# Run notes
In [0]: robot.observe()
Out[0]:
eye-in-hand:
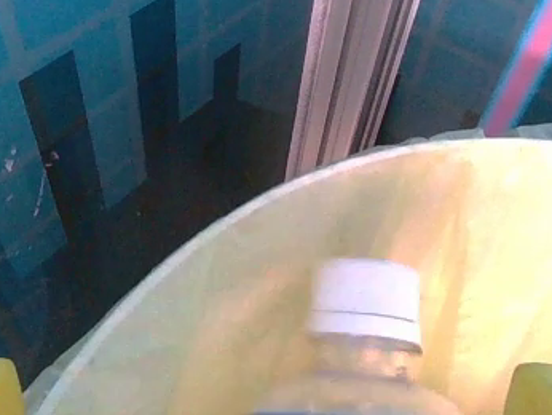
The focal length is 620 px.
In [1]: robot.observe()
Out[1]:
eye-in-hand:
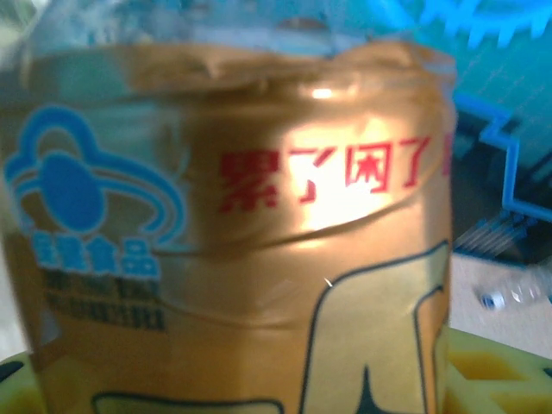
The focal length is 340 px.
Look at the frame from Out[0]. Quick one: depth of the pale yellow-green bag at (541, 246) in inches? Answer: approx. 8.1 in
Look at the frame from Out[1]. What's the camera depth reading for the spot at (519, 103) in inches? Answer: approx. 18.0 in
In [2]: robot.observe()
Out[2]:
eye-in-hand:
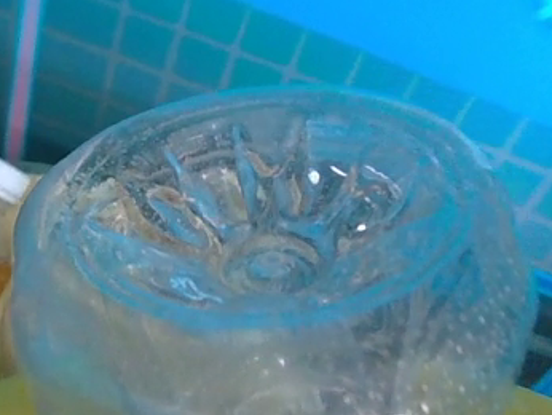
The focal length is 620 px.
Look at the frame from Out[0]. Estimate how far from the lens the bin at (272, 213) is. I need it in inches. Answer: approx. 6.3 in
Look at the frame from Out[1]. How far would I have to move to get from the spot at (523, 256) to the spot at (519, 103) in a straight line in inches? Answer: approx. 18.0 in
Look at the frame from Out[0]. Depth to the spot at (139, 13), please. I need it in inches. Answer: approx. 7.7 in
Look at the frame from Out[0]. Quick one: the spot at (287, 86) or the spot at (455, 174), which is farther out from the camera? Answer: the spot at (287, 86)
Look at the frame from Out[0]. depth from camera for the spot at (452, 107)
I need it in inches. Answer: approx. 12.9 in
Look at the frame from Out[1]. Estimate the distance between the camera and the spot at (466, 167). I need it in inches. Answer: approx. 21.4 in
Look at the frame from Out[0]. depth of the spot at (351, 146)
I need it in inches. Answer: approx. 14.2 in
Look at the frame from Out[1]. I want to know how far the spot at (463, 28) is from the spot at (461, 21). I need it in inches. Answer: approx. 0.3 in
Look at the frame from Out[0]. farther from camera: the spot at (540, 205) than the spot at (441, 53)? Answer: no
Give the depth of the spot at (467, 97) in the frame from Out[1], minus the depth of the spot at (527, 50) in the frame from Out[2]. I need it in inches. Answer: 3.2 in
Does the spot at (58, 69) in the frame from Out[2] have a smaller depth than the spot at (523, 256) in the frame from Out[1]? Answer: yes
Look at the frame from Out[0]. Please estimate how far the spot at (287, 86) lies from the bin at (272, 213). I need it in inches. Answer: approx. 6.7 in
